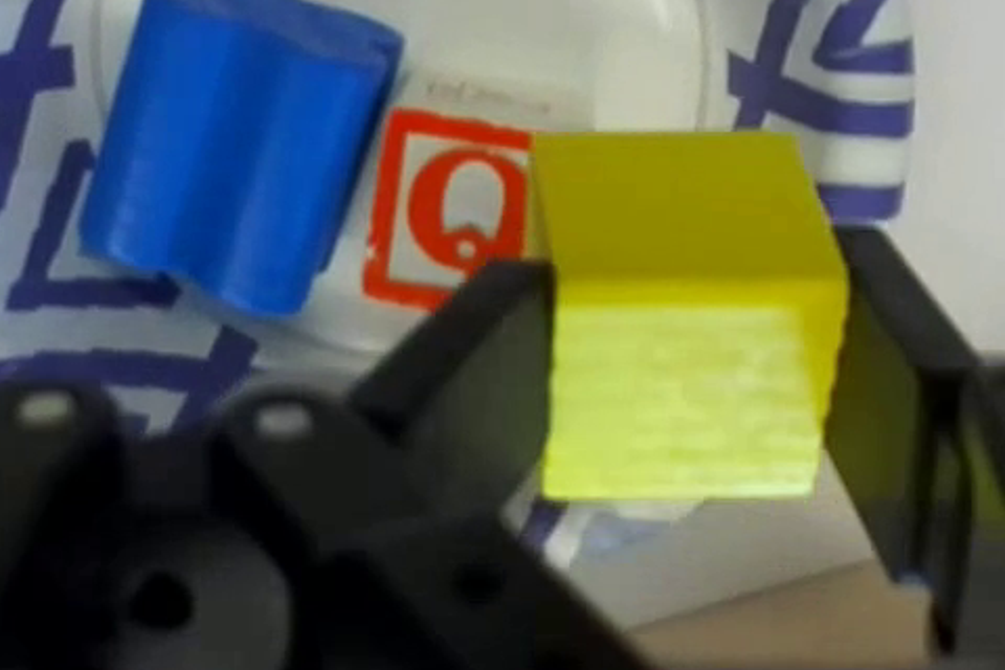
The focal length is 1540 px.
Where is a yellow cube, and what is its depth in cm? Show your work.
Position in the image: (679, 229)
Endpoints: (687, 135), (693, 499)
Span in pixels = sqrt((693 - 687)**2 + (499 - 135)**2) = 364 px
True span ~ 4.0 cm
Depth = focal length * true span / span in pixels = 1540 * 4.0 / 364 = 16.9 cm
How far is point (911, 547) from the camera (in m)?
0.144
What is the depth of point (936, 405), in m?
0.138
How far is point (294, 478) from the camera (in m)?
0.118
